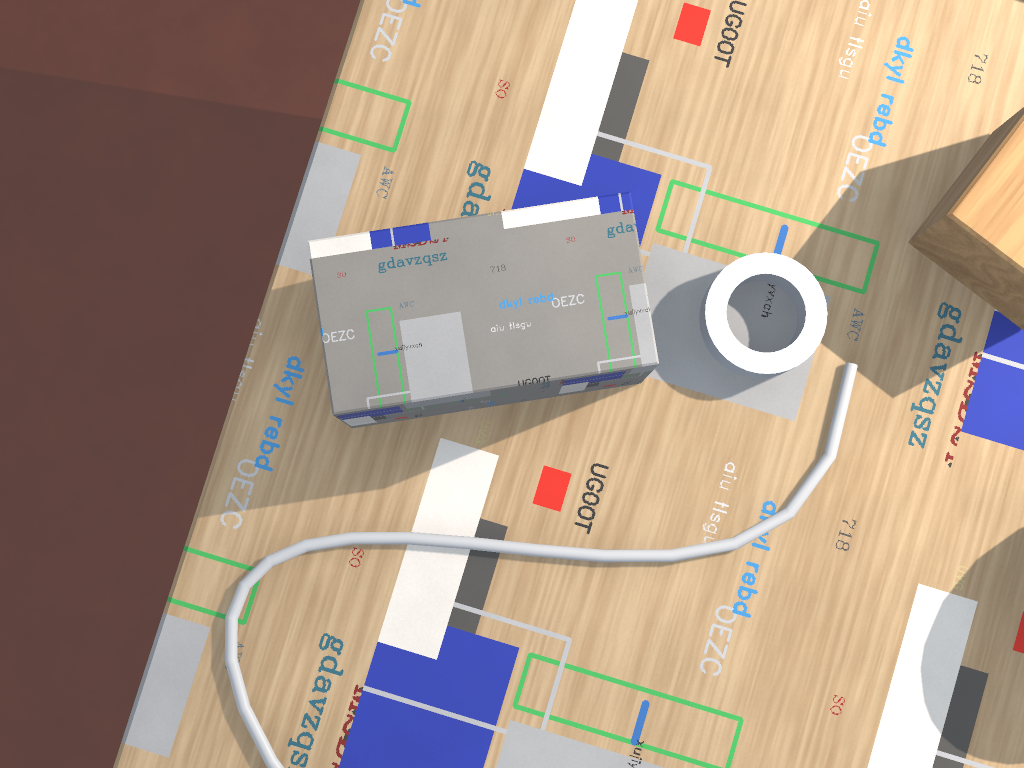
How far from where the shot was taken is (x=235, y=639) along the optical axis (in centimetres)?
63.6

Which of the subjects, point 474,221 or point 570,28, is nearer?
point 474,221

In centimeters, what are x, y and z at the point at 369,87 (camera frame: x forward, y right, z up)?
(66.1, -6.0, 12.4)

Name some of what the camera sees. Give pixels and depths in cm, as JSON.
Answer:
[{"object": "box", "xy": [483, 310], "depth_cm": 57.5}]

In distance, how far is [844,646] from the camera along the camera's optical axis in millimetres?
641

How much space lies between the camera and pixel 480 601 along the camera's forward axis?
2.106 ft

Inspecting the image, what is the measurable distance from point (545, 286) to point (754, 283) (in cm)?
11.9

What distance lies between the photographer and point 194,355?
5.188ft

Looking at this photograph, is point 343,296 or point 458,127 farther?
point 458,127

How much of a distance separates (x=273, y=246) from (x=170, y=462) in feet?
0.786

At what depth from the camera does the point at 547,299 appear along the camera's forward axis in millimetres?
575

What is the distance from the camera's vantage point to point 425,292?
57.5cm

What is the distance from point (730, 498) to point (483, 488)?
0.332 ft

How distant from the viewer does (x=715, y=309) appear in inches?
24.98

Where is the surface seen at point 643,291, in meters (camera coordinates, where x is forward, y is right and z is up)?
(0.576, 0.048, 0.034)

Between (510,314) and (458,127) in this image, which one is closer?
(510,314)

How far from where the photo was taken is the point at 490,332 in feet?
1.883

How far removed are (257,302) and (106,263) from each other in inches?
6.20
